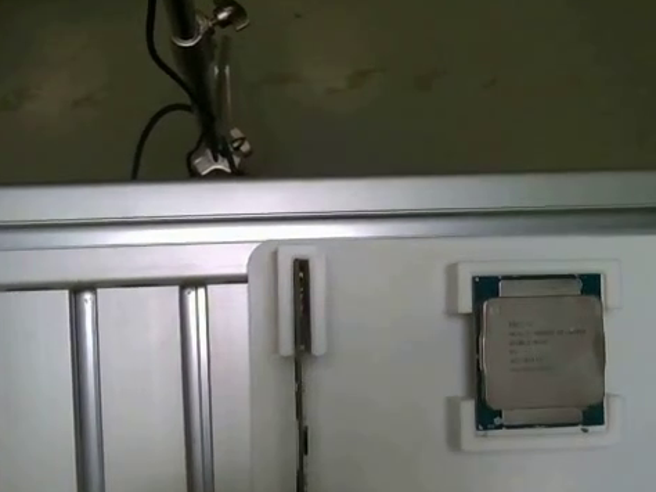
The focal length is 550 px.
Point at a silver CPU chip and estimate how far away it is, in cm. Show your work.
Pixel: (543, 343)
Edge pixels: (541, 295), (541, 420)
Size in pixels = 420 - 295 = 125 px
Real size: about 4.2 cm
Distance from the camera = focal length * real size / size in pixels = 550 * 4.2 / 125 = 18.5 cm
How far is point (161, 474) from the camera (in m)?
0.198
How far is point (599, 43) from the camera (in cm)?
111.0
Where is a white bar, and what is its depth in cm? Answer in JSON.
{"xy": [28, 324], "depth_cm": 19.6}
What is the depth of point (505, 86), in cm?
109.5
